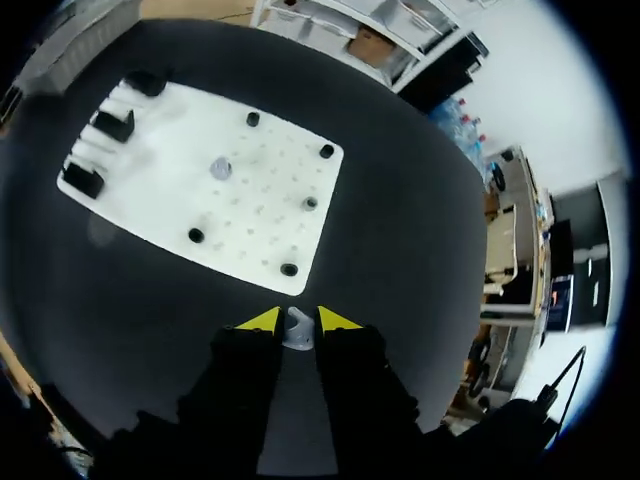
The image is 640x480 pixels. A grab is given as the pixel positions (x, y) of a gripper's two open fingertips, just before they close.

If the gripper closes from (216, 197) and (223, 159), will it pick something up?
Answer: Yes

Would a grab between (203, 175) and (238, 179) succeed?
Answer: Yes

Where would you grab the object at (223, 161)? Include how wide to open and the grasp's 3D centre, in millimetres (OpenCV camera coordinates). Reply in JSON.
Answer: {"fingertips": [[199, 181], [241, 175]], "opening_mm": 37, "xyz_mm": [-71, -45, 160]}

